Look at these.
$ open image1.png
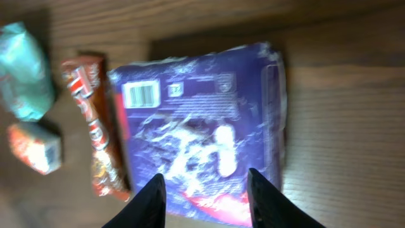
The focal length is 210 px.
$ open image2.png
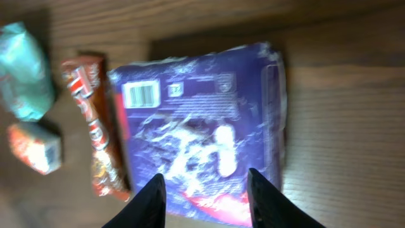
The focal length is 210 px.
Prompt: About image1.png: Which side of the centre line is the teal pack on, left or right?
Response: left

